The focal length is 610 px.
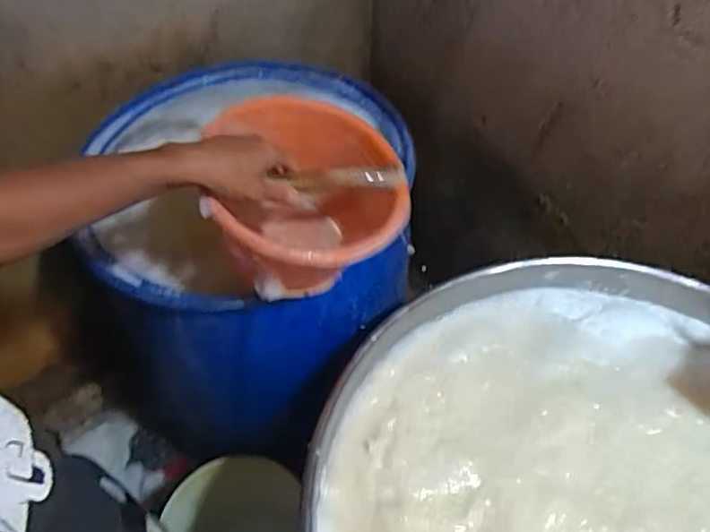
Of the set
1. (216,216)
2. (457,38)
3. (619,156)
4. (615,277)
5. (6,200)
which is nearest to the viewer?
(6,200)

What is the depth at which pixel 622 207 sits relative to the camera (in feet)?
3.708

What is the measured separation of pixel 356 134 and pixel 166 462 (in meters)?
1.108

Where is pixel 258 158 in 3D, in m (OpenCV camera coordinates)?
(-0.106, -0.118, 0.669)

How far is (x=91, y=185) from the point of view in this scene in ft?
1.899

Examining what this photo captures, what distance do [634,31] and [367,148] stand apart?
0.511 m

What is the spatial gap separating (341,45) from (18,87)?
731 mm

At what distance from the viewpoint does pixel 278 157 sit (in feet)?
2.268

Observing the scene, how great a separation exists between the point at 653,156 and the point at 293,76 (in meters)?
0.676

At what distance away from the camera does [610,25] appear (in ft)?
3.272

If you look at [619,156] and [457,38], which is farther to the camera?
[457,38]

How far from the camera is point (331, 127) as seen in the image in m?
0.802

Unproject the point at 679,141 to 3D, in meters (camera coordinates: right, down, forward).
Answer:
(0.530, -0.202, 0.993)

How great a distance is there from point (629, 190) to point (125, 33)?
969mm

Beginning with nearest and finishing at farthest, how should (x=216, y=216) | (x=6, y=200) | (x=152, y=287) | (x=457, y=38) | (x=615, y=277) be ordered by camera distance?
(x=6, y=200), (x=216, y=216), (x=152, y=287), (x=615, y=277), (x=457, y=38)

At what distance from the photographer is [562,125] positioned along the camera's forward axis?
119.3cm

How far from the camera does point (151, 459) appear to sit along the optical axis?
1547 mm

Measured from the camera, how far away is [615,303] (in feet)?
3.299

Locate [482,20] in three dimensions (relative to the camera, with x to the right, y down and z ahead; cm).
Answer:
(25.8, -49.6, 122.8)

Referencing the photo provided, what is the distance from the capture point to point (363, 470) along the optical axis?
33.53 inches

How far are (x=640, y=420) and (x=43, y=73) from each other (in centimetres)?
112.6

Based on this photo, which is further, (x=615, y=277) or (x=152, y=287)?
(x=615, y=277)

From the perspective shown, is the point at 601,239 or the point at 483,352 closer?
the point at 483,352
